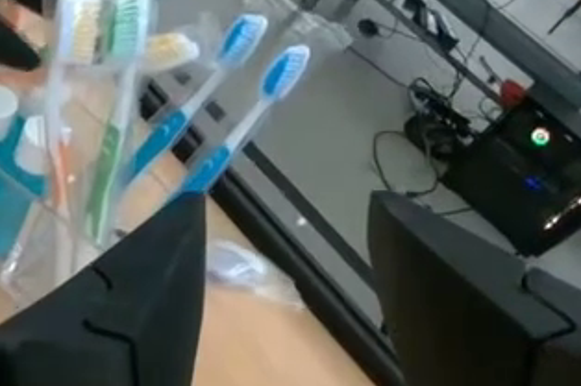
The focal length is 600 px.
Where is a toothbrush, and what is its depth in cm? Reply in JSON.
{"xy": [248, 28], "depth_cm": 28.3}
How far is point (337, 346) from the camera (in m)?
0.407
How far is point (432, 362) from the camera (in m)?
0.081
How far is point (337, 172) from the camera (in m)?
2.051
